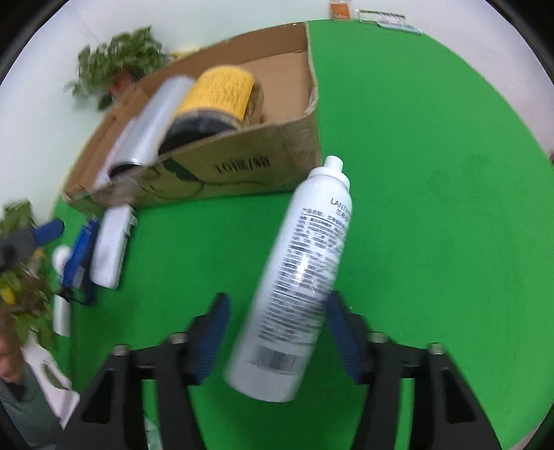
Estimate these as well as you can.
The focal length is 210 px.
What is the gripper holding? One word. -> Nothing
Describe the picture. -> A white bottle with printed text lies on a green surface between two dark gripper fingers, near an open cardboard box of items and a potted plant.
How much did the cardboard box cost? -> The photo doesn't show what the cardboard box cost, so I can't tell.
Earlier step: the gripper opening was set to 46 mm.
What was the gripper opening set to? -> 46 mm
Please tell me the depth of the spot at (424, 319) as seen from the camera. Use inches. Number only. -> 4.3
